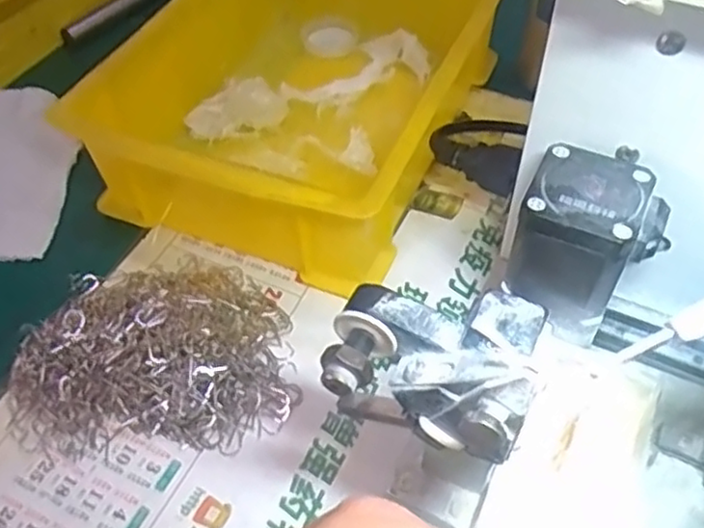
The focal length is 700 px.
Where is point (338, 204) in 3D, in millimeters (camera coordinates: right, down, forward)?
(-6, -26, 306)

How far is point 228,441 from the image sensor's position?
314mm

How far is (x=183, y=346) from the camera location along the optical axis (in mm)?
328

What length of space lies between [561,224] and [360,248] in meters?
0.133

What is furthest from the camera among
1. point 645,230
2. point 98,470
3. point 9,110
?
point 9,110

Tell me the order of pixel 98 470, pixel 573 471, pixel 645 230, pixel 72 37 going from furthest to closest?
pixel 72 37 → pixel 98 470 → pixel 573 471 → pixel 645 230

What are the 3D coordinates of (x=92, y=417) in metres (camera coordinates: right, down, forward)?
(-0.119, 0.070, 0.319)

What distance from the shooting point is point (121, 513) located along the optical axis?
0.966ft

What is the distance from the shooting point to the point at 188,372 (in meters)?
0.322

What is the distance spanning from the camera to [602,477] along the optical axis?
0.276 m

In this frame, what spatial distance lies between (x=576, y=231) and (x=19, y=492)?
254mm

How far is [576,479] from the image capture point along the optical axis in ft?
0.898

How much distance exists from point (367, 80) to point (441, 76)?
11.1 cm

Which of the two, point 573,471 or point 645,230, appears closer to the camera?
point 645,230

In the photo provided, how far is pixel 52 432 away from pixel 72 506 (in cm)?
3.8

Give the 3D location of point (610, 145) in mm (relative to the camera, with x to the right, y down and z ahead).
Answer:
(102, -47, 275)

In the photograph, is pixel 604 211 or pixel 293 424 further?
pixel 293 424

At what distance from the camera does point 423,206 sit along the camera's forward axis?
403 millimetres

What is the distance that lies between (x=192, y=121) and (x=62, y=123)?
0.099m

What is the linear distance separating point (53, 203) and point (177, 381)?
0.484ft

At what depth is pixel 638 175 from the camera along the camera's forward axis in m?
0.262

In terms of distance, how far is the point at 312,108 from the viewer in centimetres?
44.2
